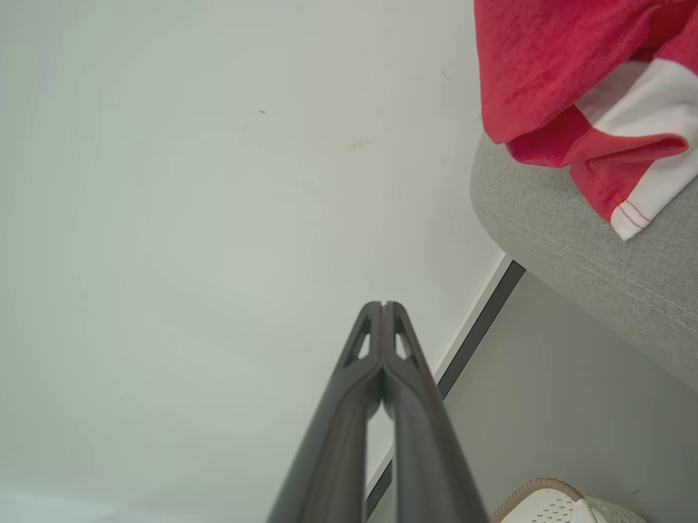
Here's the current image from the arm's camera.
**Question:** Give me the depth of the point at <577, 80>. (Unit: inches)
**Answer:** 6.5

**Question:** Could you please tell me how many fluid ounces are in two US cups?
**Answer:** There are 16 US fluid ounces in two US cups.

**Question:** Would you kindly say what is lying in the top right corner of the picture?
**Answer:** It is a piece of red and white fabric that looks like an item of clothing.

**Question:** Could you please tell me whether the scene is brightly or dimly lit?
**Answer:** The scene is brightly and fairly evenly lit.

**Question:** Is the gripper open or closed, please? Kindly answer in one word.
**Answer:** Closed

